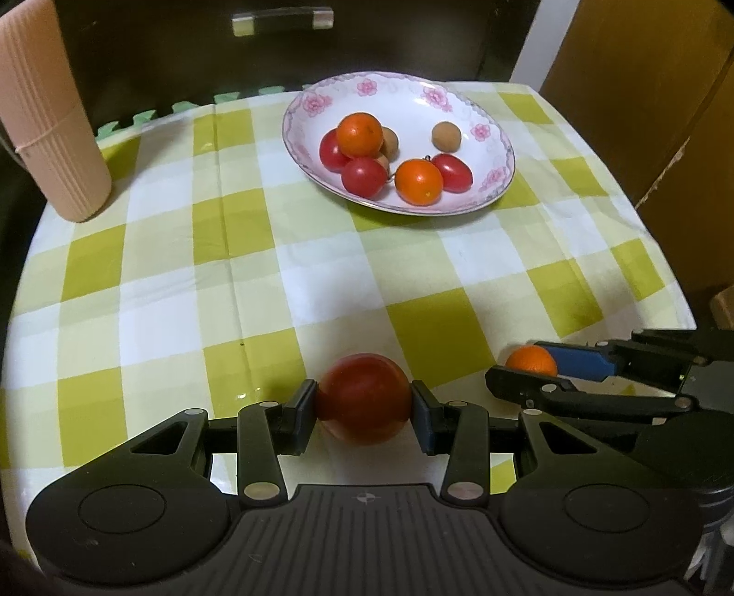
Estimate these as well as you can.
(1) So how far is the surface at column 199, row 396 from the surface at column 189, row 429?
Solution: 98 mm.
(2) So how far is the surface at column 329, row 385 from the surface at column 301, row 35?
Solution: 318 mm.
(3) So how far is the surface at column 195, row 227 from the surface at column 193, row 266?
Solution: 33 mm.
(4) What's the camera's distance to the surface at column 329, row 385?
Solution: 134 mm.
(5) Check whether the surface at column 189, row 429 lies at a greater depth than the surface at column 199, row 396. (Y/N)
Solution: N.
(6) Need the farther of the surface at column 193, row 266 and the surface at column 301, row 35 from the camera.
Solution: The surface at column 301, row 35.
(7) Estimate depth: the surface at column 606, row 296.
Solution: 236 mm.
